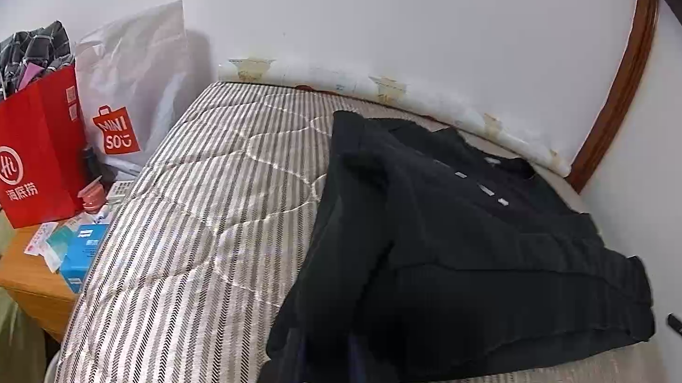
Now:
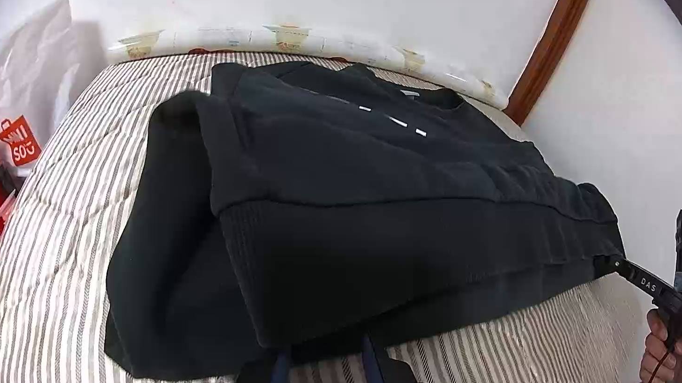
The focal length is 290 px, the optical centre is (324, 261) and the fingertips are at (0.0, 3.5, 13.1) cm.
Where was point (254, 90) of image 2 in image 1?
[383, 148]
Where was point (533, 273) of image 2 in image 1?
[583, 334]
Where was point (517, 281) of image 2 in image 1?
[571, 339]
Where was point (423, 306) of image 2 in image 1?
[503, 352]
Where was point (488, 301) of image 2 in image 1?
[547, 352]
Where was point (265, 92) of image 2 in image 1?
[392, 151]
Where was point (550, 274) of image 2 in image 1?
[595, 336]
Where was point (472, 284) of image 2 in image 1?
[539, 338]
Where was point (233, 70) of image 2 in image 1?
[355, 120]
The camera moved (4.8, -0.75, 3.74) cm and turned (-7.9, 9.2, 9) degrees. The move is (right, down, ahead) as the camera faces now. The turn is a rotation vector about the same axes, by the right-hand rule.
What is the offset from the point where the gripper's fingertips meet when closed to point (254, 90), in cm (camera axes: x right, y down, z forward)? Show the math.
Match in image 1: (383, 148)
Lens distortion: too large to triangulate
Estimated depth ≈ 21.0 cm
Right of the camera ≈ -6.0 cm
Down from the camera ≈ -14.6 cm
From the fingertips = (right, down, depth) − fingertips = (-6.0, -14.6, 21.0) − (0.0, 3.5, 13.1) = (-6.0, -18.1, 7.9) cm
Would the fingertips close on that exact spot? no
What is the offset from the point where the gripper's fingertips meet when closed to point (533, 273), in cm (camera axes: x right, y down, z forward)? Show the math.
Match in image 1: (583, 334)
Lens distortion: too large to triangulate
Estimated depth ≈ 18.8 cm
Right of the camera ≈ 16.8 cm
Down from the camera ≈ 0.9 cm
From the fingertips = (right, down, depth) − fingertips = (16.8, 0.9, 18.8) − (0.0, 3.5, 13.1) = (16.8, -2.6, 5.7) cm
Would the fingertips close on that exact spot? no
